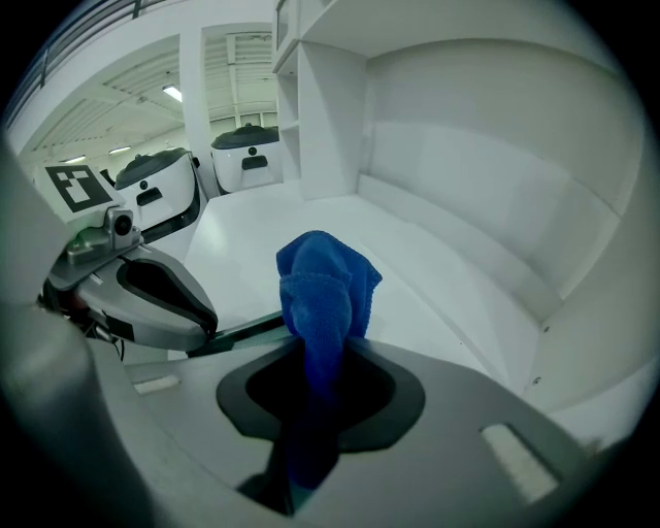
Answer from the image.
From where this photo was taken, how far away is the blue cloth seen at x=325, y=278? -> About 10.1cm from the camera.
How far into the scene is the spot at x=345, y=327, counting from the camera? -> It's about 9.4cm away.
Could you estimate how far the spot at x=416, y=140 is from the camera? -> That's 33.0cm.
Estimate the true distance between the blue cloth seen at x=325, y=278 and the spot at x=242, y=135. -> Around 112.3cm.
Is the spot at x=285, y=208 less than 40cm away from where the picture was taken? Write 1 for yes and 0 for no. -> 0
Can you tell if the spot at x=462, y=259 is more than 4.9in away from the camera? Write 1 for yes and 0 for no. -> 1
